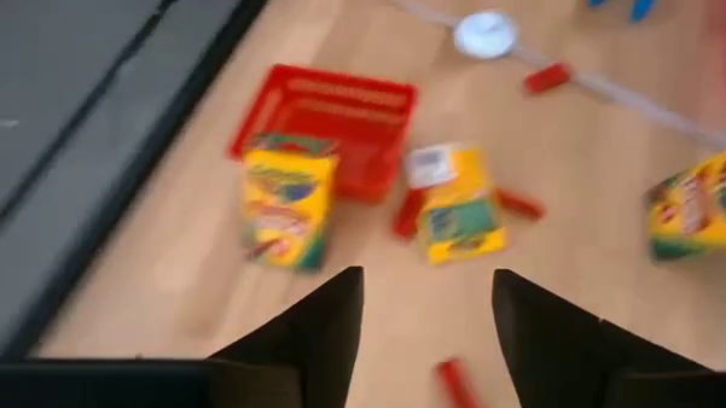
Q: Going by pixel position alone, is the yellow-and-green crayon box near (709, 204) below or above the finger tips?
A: above
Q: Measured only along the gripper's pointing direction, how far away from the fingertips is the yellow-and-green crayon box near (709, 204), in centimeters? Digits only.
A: 18.9
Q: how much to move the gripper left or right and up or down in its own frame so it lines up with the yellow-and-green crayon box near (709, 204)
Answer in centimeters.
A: right: 23.7, down: 3.8
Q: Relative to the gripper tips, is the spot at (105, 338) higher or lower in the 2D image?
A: lower
